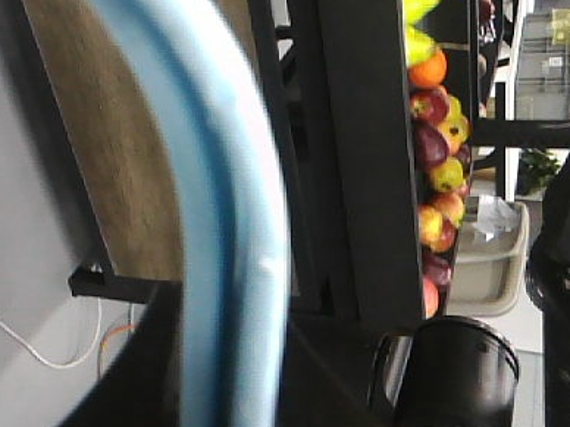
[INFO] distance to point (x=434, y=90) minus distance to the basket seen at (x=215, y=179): 4 ft.
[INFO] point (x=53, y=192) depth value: 5 ft.
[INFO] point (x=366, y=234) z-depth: 4 ft.
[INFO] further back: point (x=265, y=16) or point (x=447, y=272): Point (x=447, y=272).
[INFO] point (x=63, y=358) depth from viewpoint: 5 ft.
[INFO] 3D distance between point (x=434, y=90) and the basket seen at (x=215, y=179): 4 ft.
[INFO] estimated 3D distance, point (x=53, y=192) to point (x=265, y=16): 2 ft.
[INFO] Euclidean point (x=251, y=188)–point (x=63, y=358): 5 ft.
